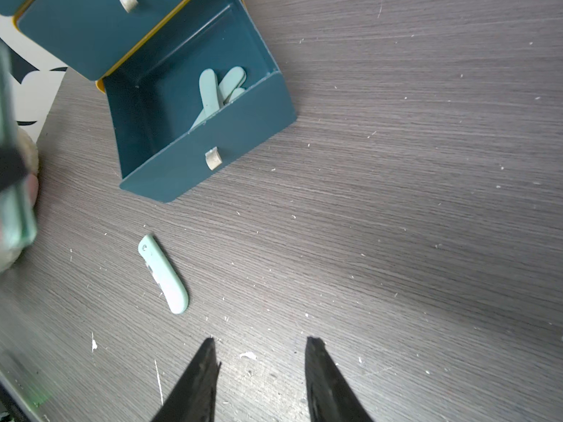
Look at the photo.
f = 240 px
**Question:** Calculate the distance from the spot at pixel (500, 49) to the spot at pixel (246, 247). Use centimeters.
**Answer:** About 27.4 cm apart.

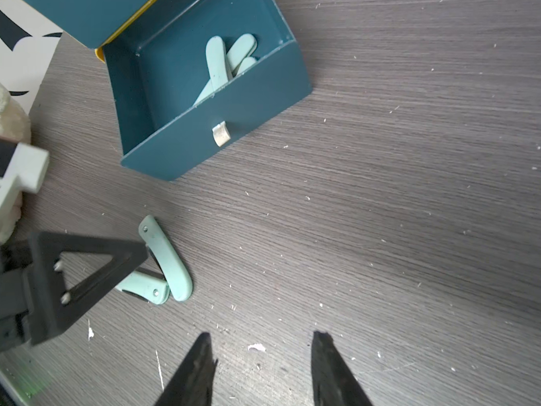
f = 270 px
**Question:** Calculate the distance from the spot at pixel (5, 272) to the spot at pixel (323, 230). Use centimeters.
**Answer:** About 22.6 cm apart.

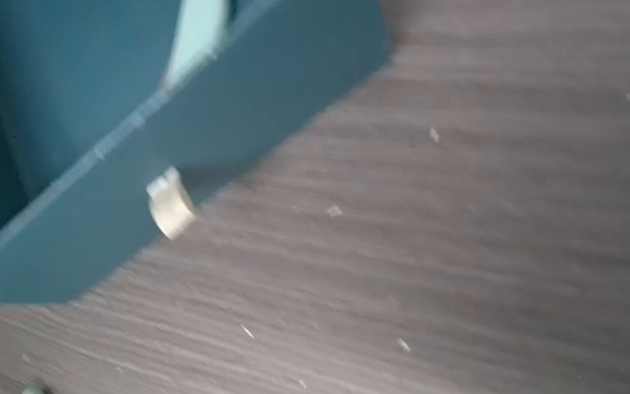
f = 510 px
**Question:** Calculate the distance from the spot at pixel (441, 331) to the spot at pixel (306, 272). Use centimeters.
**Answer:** About 5.4 cm apart.

